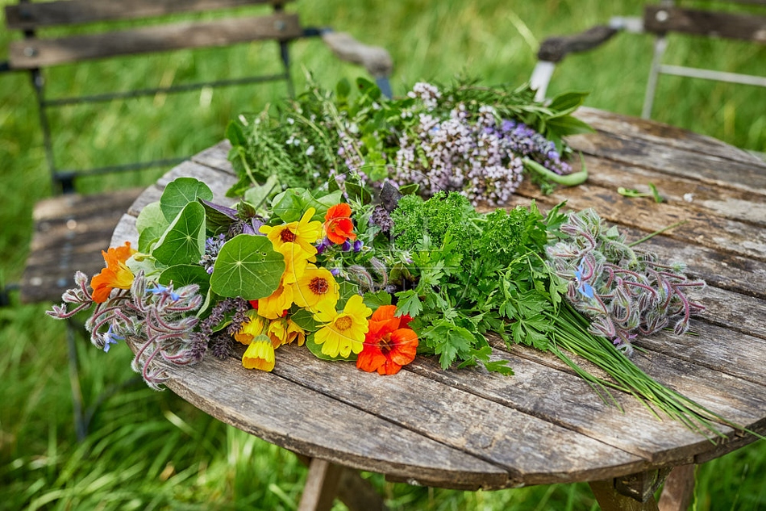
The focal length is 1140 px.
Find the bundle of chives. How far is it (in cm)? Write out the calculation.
Pixel: (626, 374)
Opposite edges: (551, 317), (759, 435)
Span in the image = √((759 − 551)² + (435 − 317)²) = 239 px
Real span ≈ 18.4 cm
Distance from the camera = focal length × real span / span in the image = 1140 × 18.4 / 239 = 87.8 cm
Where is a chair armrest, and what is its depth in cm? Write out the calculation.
Pixel: (574, 43)
Opposite edges: (537, 55), (618, 29)
Span in the image = √((618 − 537)² + (55 − 29)²) = 85 px
Real span ≈ 11.5 cm
Distance from the camera = focal length × real span / span in the image = 1140 × 11.5 / 85 = 154.2 cm
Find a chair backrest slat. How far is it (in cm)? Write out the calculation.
Pixel: (153, 40)
Opposite edges: (8, 55), (298, 23)
Span in the image = √((298 − 8)² + (55 − 23)²) = 292 px
Real span ≈ 43.6 cm
Distance from the camera = focal length × real span / span in the image = 1140 × 43.6 / 292 = 170.2 cm
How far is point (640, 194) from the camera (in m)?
1.144
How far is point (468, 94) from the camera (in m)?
1.176
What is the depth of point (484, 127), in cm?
112.3
